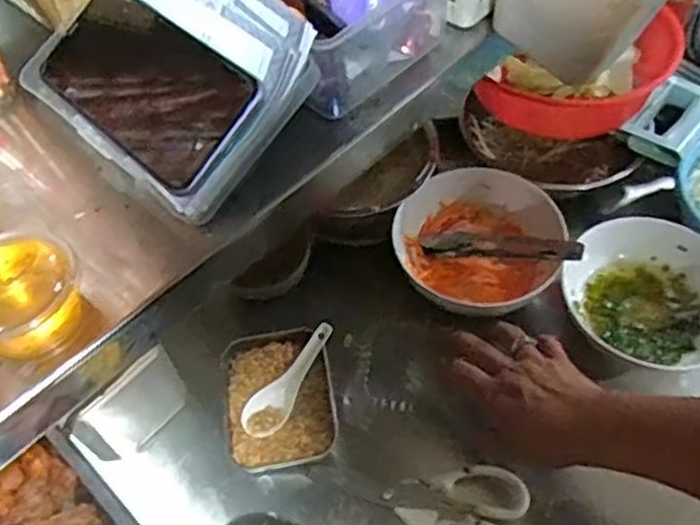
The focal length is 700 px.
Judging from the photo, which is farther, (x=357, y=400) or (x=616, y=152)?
(x=616, y=152)

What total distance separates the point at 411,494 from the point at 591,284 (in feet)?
0.978

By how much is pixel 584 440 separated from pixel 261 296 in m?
0.378

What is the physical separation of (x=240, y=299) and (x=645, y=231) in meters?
0.442

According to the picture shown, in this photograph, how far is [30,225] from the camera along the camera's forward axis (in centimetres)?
49.8

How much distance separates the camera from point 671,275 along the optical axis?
74.2 centimetres

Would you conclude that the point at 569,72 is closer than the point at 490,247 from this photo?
Yes

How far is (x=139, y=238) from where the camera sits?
1.821 ft

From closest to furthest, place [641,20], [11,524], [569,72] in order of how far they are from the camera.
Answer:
[641,20] → [569,72] → [11,524]

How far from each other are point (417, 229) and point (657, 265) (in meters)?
0.262

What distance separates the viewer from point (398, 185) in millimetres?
820

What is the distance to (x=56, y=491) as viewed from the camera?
2.151 feet

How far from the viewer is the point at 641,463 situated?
0.518 metres

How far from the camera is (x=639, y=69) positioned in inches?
31.44

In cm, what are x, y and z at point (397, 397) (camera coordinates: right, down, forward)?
(4.6, 13.1, 67.9)

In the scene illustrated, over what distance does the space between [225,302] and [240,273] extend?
3.6cm

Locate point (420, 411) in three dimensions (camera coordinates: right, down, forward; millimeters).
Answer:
(68, 143, 671)

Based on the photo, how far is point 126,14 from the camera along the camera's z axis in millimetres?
435

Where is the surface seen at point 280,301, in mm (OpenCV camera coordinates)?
(-78, 43, 784)

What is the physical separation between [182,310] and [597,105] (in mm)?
498

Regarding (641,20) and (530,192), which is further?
(530,192)

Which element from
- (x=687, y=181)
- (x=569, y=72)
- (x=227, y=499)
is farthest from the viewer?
(x=687, y=181)

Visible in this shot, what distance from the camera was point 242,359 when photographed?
70.7cm
